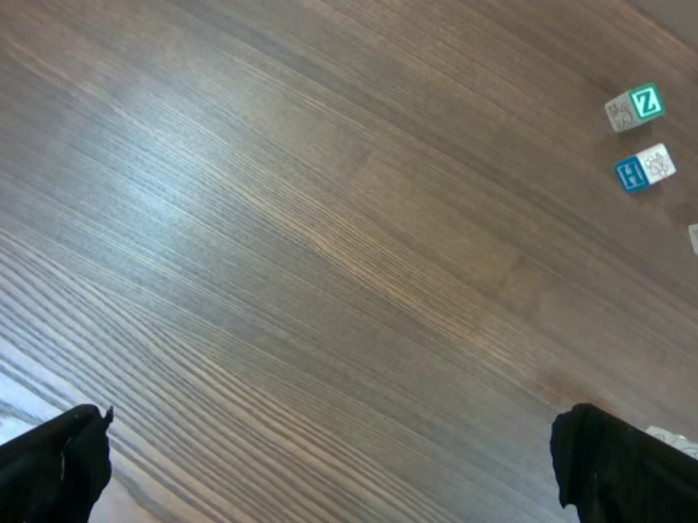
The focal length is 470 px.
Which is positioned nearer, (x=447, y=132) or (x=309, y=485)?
(x=309, y=485)

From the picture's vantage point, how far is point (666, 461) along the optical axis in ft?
0.228

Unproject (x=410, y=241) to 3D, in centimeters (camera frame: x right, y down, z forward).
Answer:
(5.3, -1.7, 41.4)

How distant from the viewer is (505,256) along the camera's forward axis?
42.6 cm

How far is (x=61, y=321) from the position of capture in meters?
0.363

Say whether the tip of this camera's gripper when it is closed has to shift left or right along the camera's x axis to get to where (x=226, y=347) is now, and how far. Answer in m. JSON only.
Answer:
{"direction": "left", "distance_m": 0.096}

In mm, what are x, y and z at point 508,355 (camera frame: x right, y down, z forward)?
(139, 82, 415)

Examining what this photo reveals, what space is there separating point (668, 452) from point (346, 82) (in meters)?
0.401

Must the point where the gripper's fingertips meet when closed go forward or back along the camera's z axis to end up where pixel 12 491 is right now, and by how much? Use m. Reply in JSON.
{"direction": "back", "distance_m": 0.027}

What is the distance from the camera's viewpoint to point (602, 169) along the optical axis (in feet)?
1.481

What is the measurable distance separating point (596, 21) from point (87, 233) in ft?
1.682

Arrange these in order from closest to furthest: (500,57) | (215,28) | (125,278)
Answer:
(125,278) < (215,28) < (500,57)

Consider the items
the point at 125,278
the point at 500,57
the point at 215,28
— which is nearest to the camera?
the point at 125,278

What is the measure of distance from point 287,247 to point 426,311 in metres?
0.131

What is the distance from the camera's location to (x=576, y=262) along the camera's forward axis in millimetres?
436

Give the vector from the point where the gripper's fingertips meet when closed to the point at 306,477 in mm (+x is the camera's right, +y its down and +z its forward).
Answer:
(-32, 140, 283)

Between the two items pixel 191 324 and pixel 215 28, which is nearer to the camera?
pixel 191 324

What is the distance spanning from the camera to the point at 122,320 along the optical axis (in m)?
0.370

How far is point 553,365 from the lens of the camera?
42.1cm

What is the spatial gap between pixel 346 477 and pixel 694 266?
381mm

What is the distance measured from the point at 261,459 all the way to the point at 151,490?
0.086 metres

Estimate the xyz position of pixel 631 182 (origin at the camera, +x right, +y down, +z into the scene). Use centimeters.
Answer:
(26.2, -7.4, 44.1)

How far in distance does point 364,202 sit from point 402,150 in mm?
60

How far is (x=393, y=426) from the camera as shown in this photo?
0.393 m

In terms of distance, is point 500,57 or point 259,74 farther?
point 500,57

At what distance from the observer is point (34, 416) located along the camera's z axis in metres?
0.353

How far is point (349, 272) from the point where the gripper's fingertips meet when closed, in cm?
30.8
